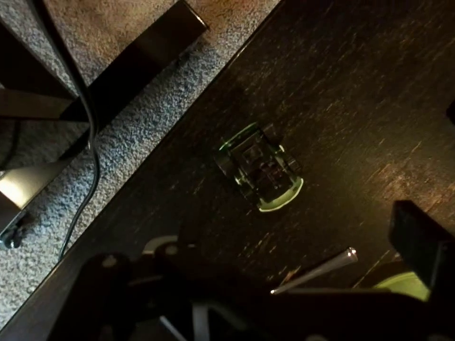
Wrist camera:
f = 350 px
Is the thin metal utensil at (317,272) closer to the image's right edge than to its left edge? Answer: yes
Which side edge, right or left, would the thin metal utensil at (317,272) leave the frame through if it took the longest horizontal path out? Answer: left
